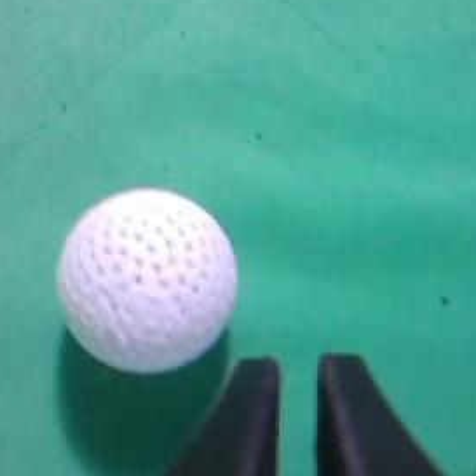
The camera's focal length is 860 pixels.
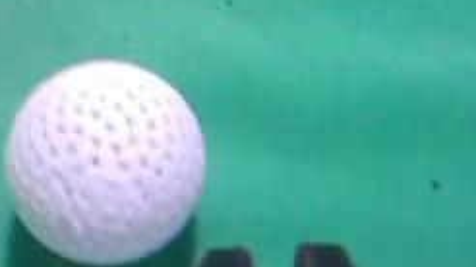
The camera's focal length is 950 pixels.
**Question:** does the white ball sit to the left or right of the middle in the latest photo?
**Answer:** left

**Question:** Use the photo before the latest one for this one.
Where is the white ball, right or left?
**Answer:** left

